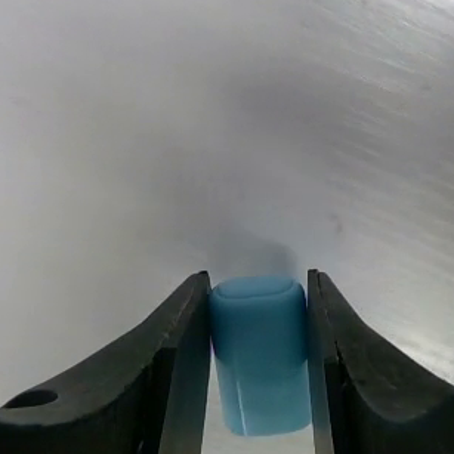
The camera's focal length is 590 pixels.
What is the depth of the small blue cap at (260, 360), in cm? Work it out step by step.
Actual size ≈ 4.0 cm
Edge pixels: (257, 276), (263, 436)
Apparent size = √((263 - 257)² + (436 - 276)²) = 160 px
Depth = focal length · actual size / apparent size = 590 · 4.0 / 160 = 14.8 cm
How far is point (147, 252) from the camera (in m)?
0.176
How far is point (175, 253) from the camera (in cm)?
17.5
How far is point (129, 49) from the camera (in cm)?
15.9
